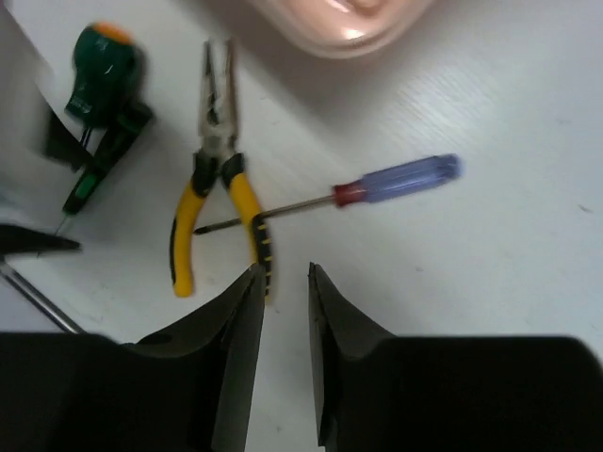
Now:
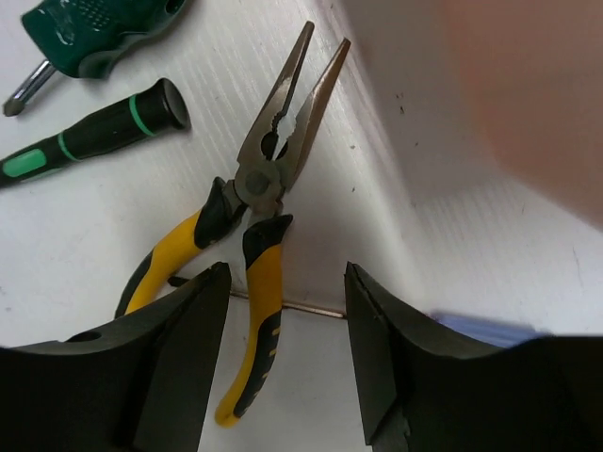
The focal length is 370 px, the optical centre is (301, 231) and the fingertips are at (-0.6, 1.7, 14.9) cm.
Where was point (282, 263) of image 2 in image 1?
[250, 184]
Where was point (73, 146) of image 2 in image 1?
[102, 160]
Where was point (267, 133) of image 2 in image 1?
[208, 111]
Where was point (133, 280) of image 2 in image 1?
[171, 238]
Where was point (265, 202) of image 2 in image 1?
[223, 151]
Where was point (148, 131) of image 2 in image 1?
[136, 130]
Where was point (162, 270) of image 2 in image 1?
[186, 225]
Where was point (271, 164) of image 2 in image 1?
[217, 127]
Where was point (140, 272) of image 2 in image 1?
[173, 231]
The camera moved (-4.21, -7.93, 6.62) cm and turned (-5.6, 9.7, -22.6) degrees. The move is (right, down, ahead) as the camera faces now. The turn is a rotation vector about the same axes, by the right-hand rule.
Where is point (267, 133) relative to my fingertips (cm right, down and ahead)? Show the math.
In image 1: (208, 111)
Lens distortion: small
Corrected for the turn = (208, 111) rotated by (5.6, -9.7, 22.6) degrees = (201, 21)
Shift in y = 21 - 133 = -112 px
Pixels from centre = 21 - 231 = -210 px
Depth = (focal length * move down - pixels from centre * move ahead) / shift = (370 * (-7.93) - (-210) * 6.62) / (-112) = (-2934.1 - (-1390.2)) / (-112) = -1543.9 / (-112) = 13.8 cm
Right of the camera = (x - centre x) * depth / focal length = (267 - 301) * 13.8 / 370 = -1.3 cm
Down from the camera = (y - centre y) * depth / focal length = (133 - 231) * 13.8 / 370 = -3.7 cm
From the fingertips = (right, down, depth) - fingertips = (-1.3, -3.7, 13.8) - (-0.6, 1.7, 14.9) = (-0.7, -5.4, -1.1) cm
Is that point where the fingertips would close? no
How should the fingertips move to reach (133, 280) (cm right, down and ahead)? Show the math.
In image 1: (171, 238)
Lens distortion: small
Corrected for the turn = (171, 238) rotated by (5.6, -9.7, 22.6) degrees = (111, 134)
Shift in y = 134 - 280 = -146 px
Pixels from centre = 134 - 231 = -97 px
Depth = (focal length * move down - pixels from centre * move ahead) / shift = (370 * (-7.93) - (-97) * 6.62) / (-146) = (-2934.1 - (-642.14)) / (-146) = -2291.96 / (-146) = 15.7 cm
Right of the camera = (x - centre x) * depth / focal length = (133 - 301) * 15.7 / 370 = -7.1 cm
Down from the camera = (y - centre y) * depth / focal length = (280 - 231) * 15.7 / 370 = 2.1 cm
From the fingertips = (right, down, depth) - fingertips = (-7.1, 2.1, 15.7) - (-0.6, 1.7, 14.9) = (-6.5, 0.4, 0.8) cm
Is that point where the fingertips would close? no
